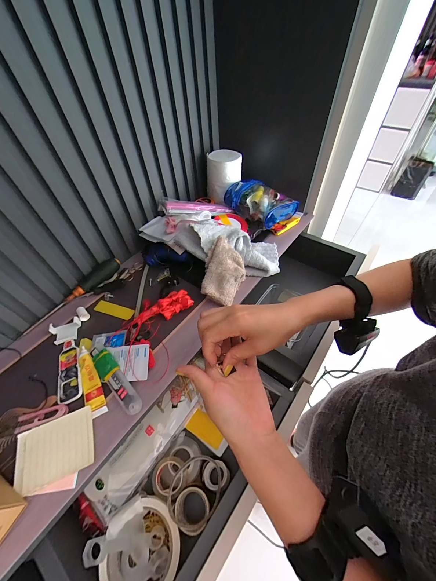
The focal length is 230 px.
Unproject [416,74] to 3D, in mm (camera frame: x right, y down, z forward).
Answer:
(1436, -1566, 1662)

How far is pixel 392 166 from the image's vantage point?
2122mm

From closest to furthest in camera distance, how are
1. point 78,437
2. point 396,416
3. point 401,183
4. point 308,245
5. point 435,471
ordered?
1. point 435,471
2. point 396,416
3. point 78,437
4. point 308,245
5. point 401,183

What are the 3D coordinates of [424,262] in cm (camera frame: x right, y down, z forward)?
(27.7, -3.8, 30.8)

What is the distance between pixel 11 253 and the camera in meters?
0.363

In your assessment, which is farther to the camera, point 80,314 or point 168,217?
point 168,217

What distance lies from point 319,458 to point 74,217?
0.575 metres

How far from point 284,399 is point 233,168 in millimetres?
505

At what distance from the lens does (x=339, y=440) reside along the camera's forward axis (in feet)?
1.101

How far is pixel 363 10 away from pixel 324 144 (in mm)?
193

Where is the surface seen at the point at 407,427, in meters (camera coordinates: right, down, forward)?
(0.211, 0.152, 0.255)

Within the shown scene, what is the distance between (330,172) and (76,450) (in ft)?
2.322

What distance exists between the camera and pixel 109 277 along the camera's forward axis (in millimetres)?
498

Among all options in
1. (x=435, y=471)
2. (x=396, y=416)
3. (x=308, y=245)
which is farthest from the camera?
(x=308, y=245)

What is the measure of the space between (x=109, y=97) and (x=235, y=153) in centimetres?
29.7

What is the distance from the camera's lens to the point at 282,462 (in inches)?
9.29

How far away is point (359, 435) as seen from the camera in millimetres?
295

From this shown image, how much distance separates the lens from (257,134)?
0.571 meters

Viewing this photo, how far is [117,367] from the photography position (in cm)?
36.1

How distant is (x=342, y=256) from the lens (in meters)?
0.589

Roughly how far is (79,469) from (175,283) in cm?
31.6

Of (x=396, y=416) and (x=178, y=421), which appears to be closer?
(x=396, y=416)

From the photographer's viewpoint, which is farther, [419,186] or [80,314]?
[419,186]
